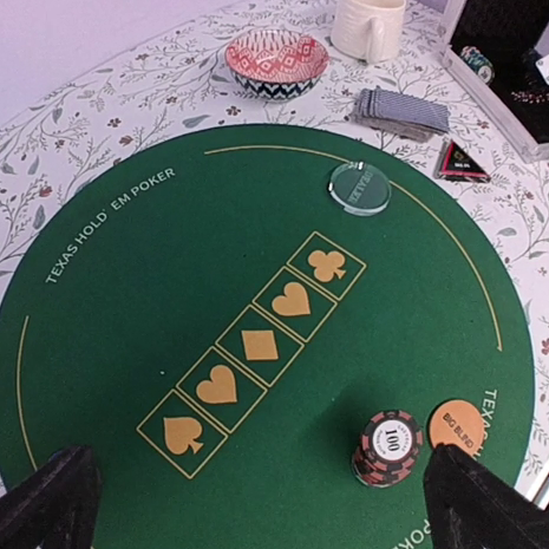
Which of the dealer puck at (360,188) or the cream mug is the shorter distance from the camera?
dealer puck

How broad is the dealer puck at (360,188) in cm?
6.0

